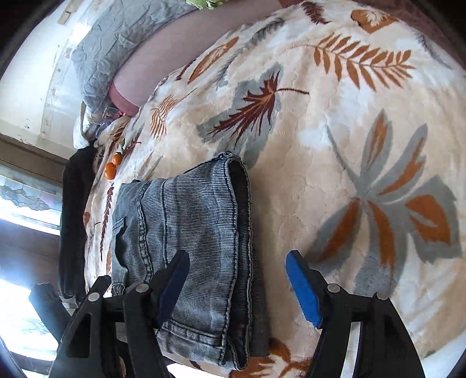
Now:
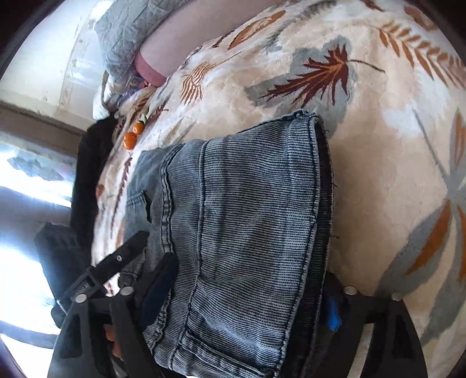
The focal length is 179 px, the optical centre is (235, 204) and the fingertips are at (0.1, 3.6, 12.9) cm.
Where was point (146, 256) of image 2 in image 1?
[130, 268]
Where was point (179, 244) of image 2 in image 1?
[153, 255]
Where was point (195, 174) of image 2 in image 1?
[159, 204]
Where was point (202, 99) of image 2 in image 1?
[166, 135]
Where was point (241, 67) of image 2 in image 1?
[195, 104]
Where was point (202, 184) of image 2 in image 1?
[164, 211]
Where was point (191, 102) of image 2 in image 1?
[159, 137]
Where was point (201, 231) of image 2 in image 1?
[166, 243]
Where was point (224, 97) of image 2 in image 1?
[182, 135]
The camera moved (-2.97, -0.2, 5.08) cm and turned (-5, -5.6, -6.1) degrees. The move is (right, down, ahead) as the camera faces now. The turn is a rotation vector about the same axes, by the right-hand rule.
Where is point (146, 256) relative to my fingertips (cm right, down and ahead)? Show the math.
In image 1: (130, 268)
Lens distortion: too large to triangulate
Depth ≈ 14.9 cm
Right of the camera ≈ -8.4 cm
Down from the camera ≈ 4.8 cm
Offset = (right, down, depth) − fingertips = (-8.4, 4.8, 14.9) − (0.1, 3.6, 12.9) = (-8.5, 1.2, 2.0) cm
If I closed now, would that point be between the fingertips? no
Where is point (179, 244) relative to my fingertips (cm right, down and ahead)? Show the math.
In image 1: (153, 255)
Lens distortion: too large to triangulate
Depth ≈ 12.0 cm
Right of the camera ≈ -4.0 cm
Down from the camera ≈ 2.8 cm
Offset = (right, down, depth) − fingertips = (-4.0, 2.8, 12.0) − (0.1, 3.6, 12.9) = (-4.1, -0.8, -0.9) cm
If I closed now, would that point be between the fingertips? maybe
